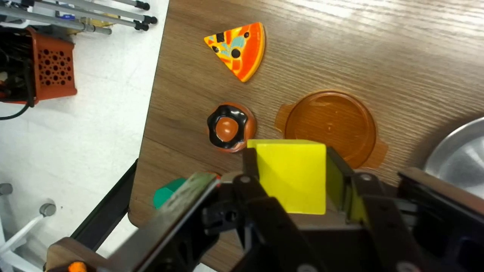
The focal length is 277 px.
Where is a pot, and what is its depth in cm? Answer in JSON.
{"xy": [331, 123], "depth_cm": 29.5}
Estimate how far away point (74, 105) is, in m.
1.327
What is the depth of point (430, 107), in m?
0.265
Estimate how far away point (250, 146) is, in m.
0.173
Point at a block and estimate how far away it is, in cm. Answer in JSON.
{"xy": [292, 179], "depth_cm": 15.8}
